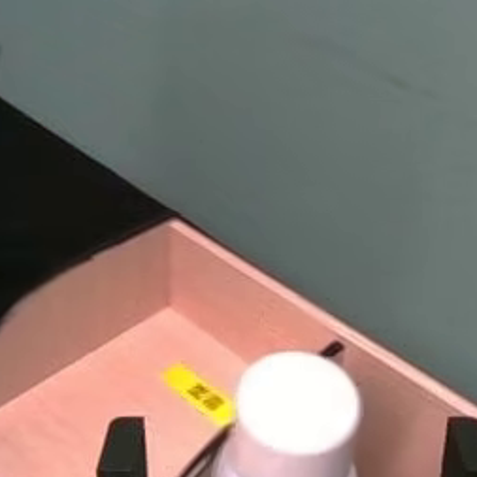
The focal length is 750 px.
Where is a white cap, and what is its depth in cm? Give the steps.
Pixel: (296, 398)
Edge pixels: (238, 418), (354, 435)
Size in the image = √((354 − 238)² + (435 − 418)²) = 117 px
Real size ≈ 3.1 cm
Depth = focal length × real size / size in the image = 750 × 3.1 / 117 = 19.9 cm
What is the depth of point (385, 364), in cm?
29.4
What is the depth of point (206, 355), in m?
0.362
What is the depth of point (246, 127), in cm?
52.6
